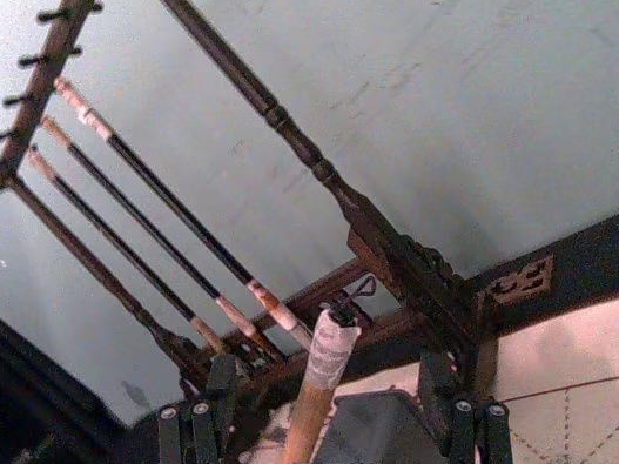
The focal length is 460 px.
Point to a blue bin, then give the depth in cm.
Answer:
This photo doesn't show any blue bin.
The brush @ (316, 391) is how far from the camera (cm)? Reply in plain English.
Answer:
17.1 centimetres, roughly.
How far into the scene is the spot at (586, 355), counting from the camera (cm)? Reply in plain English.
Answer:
Around 24.2 centimetres.
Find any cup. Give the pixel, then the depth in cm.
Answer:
I can't tell, because I don't see any cup.
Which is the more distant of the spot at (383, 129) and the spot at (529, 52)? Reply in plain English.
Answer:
That's the spot at (383, 129).
